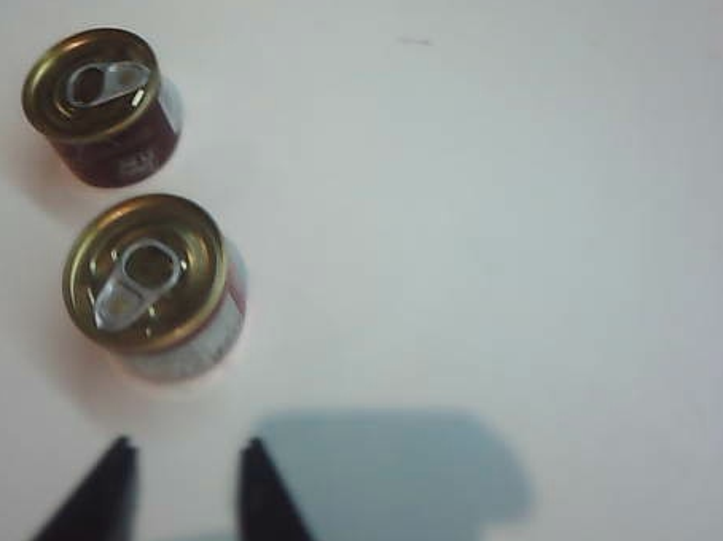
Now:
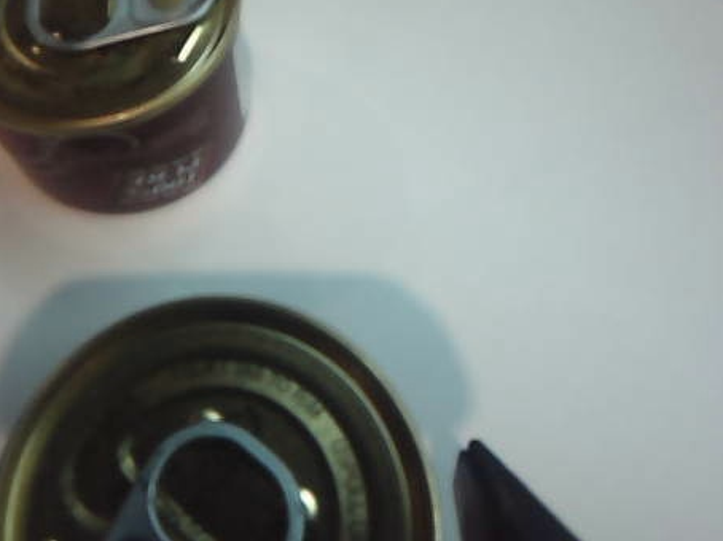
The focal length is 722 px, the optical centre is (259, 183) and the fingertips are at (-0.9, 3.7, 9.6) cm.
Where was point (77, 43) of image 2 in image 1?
[89, 103]
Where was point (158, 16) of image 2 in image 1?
[123, 87]
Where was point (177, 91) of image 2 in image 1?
[133, 117]
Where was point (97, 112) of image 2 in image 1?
[99, 130]
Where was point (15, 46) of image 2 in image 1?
[62, 108]
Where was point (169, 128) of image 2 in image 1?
[133, 136]
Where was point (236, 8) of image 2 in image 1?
[157, 79]
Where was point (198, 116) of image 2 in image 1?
[146, 130]
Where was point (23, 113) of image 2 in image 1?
[67, 135]
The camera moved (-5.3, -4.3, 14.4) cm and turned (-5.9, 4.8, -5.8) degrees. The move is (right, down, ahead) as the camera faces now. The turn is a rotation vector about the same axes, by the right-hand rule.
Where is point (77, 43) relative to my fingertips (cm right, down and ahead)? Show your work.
Same point in image 1: (89, 103)
Lens distortion: small
Corrected for the turn = (89, 103) rotated by (5.9, -4.8, 5.8) degrees = (33, 3)
Shift in x = 33 - 77 = -44 px
Pixels from centre = 33 - 259 = -226 px
Depth = (focal length × move right - pixels from centre × move ahead) / shift = (722 × (-5.3) - (-226) × 14.4) / (-44) = (-3826.6 - (-3254.4)) / (-44) = -572.2 / (-44) = 13.0 cm
Right of the camera = (x - centre x) × depth / focal length = (77 - 259) × 13.0 / 722 = -3.3 cm
Down from the camera = (y - centre y) × depth / focal length = (43 - 183) × 13.0 / 722 = -2.5 cm
Offset = (right, down, depth) - fingertips = (-3.3, -2.5, 13.0) - (-0.9, 3.7, 9.6) = (-2.4, -6.2, 3.4) cm
Would the fingertips close on that exact spot? no
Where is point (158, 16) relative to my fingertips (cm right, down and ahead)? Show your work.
Same point in image 1: (123, 87)
Lens distortion: small
Corrected for the turn = (123, 87) rotated by (5.9, -4.8, 5.8) degrees = (71, -10)
Shift in x = 71 - 158 = -87 px
Pixels from centre = 71 - 259 = -188 px
Depth = (focal length × move right - pixels from centre × move ahead) / shift = (722 × (-5.3) - (-188) × 14.4) / (-87) = (-3826.6 - (-2707.2)) / (-87) = -1119.4 / (-87) = 12.9 cm
Right of the camera = (x - centre x) × depth / focal length = (158 - 259) × 12.9 / 722 = -1.8 cm
Down from the camera = (y - centre y) × depth / focal length = (16 - 183) × 12.9 / 722 = -3.0 cm
Offset = (right, down, depth) - fingertips = (-1.8, -3.0, 12.9) - (-0.9, 3.7, 9.6) = (-0.9, -6.7, 3.3) cm
Would the fingertips close on that exact spot? no
